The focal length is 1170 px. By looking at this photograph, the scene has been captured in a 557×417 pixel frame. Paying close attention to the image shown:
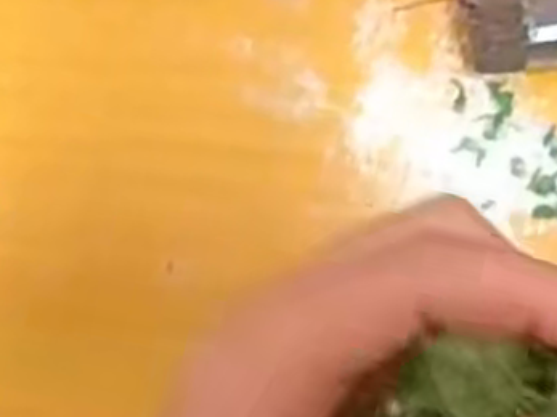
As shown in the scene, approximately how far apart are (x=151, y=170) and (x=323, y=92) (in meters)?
0.073

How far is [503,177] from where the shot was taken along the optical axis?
43.5 centimetres

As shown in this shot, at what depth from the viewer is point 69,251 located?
1.472 feet

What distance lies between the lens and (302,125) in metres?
0.455

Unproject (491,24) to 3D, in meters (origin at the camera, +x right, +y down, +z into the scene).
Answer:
(0.080, -0.069, 0.431)

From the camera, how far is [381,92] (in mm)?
455

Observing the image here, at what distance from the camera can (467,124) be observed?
17.51 inches

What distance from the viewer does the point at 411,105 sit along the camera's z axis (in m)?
0.451

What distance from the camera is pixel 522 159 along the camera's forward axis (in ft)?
1.431

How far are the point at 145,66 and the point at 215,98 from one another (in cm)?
3.3

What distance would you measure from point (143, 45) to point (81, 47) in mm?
26

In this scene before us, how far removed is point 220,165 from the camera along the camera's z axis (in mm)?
453

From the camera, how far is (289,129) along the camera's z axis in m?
0.455

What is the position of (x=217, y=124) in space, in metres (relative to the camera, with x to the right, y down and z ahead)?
(-0.023, -0.033, 0.460)

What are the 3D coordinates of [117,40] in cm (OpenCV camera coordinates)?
(-6.4, -6.7, 48.1)

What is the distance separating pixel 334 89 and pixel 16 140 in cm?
12.5

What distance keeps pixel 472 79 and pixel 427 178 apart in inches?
1.82
